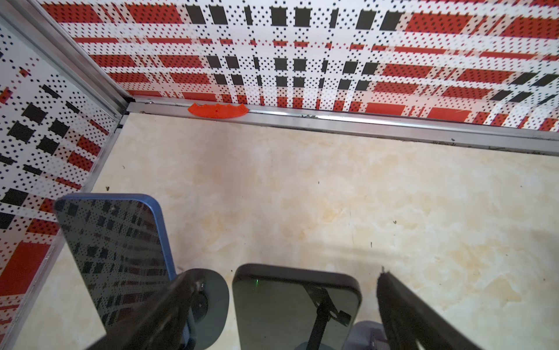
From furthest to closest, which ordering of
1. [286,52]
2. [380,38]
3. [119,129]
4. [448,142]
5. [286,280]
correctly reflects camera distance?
[119,129], [448,142], [286,52], [380,38], [286,280]

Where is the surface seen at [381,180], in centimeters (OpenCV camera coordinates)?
(15.2, 1.1, 30.7)

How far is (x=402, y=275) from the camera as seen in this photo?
0.846 feet

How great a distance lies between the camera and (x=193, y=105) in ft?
1.28

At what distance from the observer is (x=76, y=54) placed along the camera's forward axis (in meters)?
0.31

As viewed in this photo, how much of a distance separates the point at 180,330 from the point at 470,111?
499 millimetres

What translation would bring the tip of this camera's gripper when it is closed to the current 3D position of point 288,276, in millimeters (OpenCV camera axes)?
(3, 0, 9)

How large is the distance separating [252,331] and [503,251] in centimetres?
34.6

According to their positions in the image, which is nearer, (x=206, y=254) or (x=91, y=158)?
(x=206, y=254)

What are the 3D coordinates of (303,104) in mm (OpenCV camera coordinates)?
(39, -125, 386)

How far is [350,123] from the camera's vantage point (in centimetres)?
37.2

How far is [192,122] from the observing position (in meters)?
0.35

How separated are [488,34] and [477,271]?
283 millimetres

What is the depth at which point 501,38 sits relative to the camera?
9.79 inches

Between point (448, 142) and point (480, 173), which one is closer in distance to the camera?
point (480, 173)

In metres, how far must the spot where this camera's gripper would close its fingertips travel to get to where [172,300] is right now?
0.05

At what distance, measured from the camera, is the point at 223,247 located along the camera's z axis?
27.5cm

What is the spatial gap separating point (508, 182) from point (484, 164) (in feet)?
0.13

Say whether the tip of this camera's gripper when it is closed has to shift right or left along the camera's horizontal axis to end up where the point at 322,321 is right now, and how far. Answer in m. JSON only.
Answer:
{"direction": "right", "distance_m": 0.023}

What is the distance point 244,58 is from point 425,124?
34.2 cm

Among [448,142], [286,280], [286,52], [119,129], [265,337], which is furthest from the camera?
[119,129]

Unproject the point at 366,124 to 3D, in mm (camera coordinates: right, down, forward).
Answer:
(157, -86, 372)

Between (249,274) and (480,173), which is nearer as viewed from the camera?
(249,274)

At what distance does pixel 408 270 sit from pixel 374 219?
0.07m

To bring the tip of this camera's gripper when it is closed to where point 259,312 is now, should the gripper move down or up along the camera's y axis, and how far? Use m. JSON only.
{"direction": "down", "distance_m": 0.027}

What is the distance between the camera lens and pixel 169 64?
332 mm

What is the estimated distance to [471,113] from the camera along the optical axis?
35.7 cm
